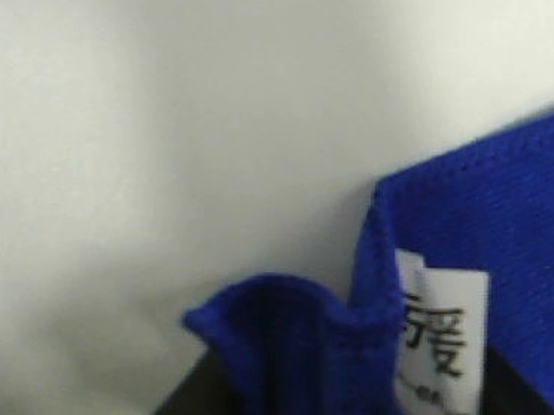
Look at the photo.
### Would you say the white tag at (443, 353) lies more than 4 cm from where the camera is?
yes

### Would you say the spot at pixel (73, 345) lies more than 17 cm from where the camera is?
no

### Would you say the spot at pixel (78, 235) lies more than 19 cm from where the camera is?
no

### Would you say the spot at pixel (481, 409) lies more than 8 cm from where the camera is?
yes

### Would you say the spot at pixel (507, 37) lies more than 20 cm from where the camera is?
no

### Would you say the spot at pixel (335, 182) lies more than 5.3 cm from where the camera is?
yes

